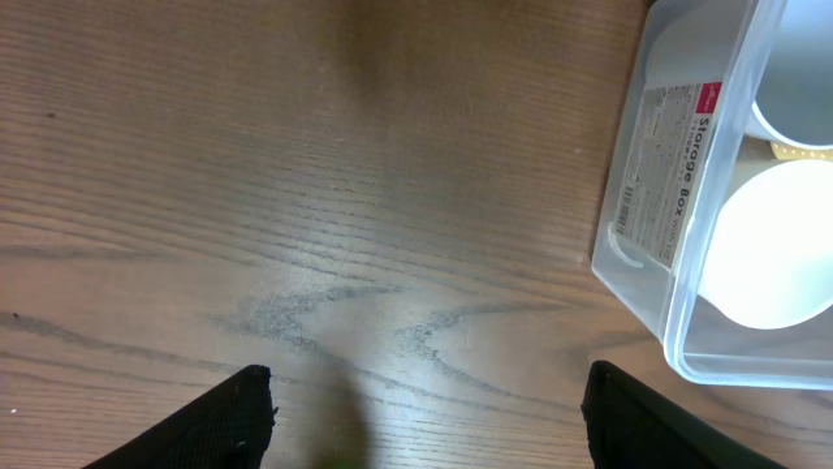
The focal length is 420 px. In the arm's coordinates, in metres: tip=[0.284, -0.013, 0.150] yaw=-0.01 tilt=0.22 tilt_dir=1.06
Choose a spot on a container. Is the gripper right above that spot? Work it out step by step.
Container: pixel (686, 128)
Spot straight below the gripper: (389, 220)
Error right in the picture ≈ 0.126 m
Error up in the picture ≈ 0.056 m
Picture right, in the arm's axes = (cos(yaw), sin(yaw)) = (cos(-0.01), sin(-0.01)) = (1.000, -0.010)
Picture up, in the arm's axes = (-sin(yaw), cos(yaw)) = (0.010, 1.000)
Move = error right × picture right + error up × picture up = 0.126 × (1.000, -0.010) + 0.056 × (0.010, 1.000) = (0.127, 0.055) m
New position = tip + move = (0.284, -0.013) + (0.127, 0.055) = (0.411, 0.042) m
Distance to move = √(0.127² + 0.055²) = 0.138 m
Lined up (within 0.02 m)? 0.138 ≥ 0.02, so no
